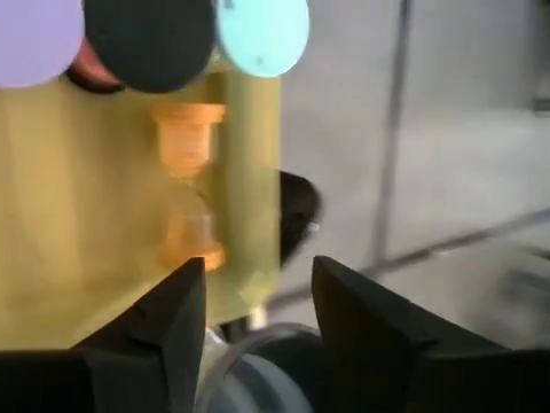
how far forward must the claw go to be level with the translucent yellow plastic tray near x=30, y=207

0.099 meters.

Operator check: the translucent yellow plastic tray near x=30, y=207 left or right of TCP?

Left.

